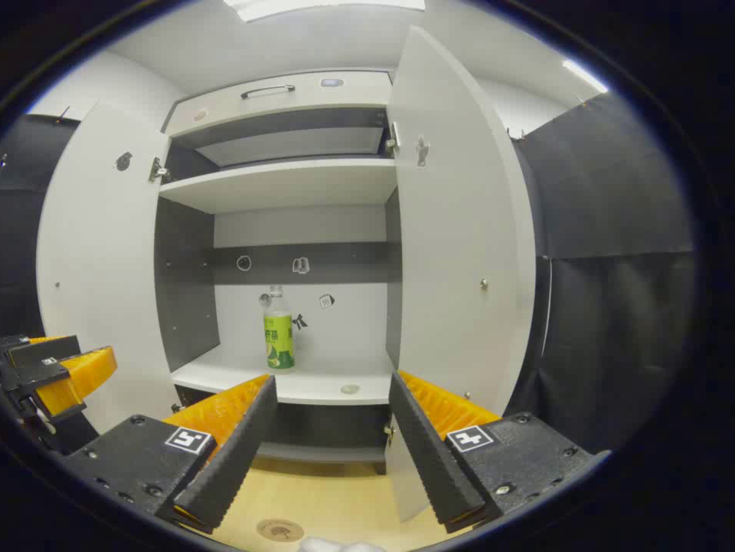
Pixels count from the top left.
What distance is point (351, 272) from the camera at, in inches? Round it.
around 25 inches
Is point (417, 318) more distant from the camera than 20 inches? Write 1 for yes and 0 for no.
0
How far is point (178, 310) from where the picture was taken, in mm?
around 427 millimetres
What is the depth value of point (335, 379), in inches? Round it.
around 18 inches
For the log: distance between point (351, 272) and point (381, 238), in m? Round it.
around 0.13 metres
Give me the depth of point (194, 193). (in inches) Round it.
around 16 inches
